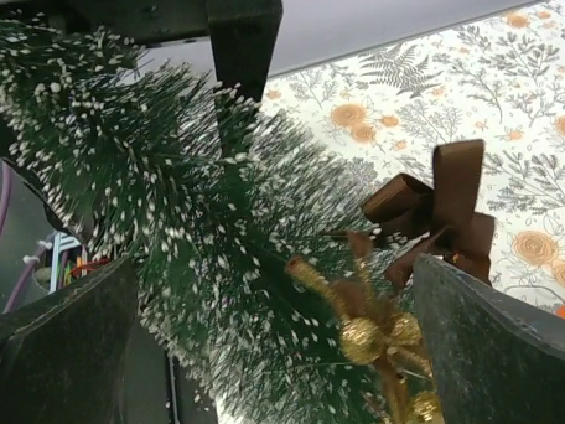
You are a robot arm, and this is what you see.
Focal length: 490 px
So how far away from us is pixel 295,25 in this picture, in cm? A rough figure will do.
around 75cm
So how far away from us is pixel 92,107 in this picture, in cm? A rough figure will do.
around 15cm
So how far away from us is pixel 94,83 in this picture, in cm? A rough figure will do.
around 15cm
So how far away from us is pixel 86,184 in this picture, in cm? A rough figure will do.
around 16cm
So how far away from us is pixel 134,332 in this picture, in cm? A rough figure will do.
around 49cm
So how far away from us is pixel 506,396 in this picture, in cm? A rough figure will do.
around 9cm
